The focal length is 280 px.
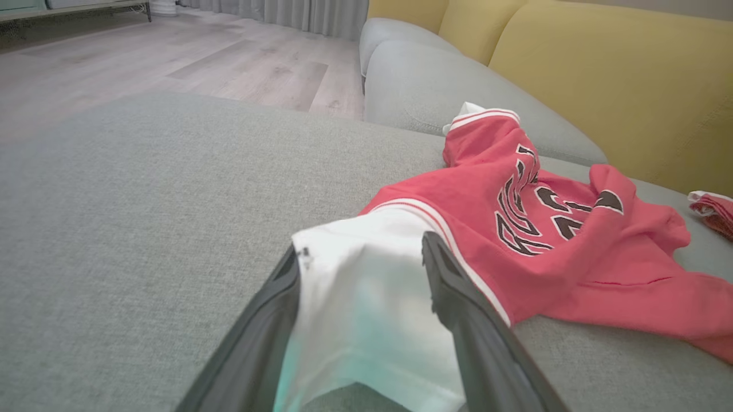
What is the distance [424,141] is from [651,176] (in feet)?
2.09

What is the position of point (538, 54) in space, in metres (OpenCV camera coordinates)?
(0.672, -0.646, 1.068)

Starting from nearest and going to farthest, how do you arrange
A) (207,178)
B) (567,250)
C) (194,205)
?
(567,250) → (194,205) → (207,178)

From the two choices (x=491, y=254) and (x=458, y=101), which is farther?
(x=458, y=101)

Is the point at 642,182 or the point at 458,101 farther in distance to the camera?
the point at 458,101

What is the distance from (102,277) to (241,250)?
0.07m

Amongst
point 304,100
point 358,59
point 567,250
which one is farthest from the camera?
point 358,59

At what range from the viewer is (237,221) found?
0.20 m

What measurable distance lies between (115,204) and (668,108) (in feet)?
3.19

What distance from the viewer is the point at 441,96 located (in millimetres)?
661

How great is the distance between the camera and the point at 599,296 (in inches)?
7.52

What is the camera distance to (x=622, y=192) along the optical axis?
0.24m

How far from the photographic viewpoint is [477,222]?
0.593 ft

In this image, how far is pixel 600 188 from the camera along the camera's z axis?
0.882 ft

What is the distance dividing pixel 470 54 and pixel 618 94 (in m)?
1.13

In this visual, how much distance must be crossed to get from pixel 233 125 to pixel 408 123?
38.5cm

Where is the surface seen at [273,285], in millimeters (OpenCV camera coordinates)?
(-26, 19, 78)

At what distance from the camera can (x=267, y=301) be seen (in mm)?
74

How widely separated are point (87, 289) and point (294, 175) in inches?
6.18

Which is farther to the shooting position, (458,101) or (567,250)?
(458,101)

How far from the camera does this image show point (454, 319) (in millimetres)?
79

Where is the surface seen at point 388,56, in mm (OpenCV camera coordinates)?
(86, -635, 1085)

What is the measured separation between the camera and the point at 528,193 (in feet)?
0.89
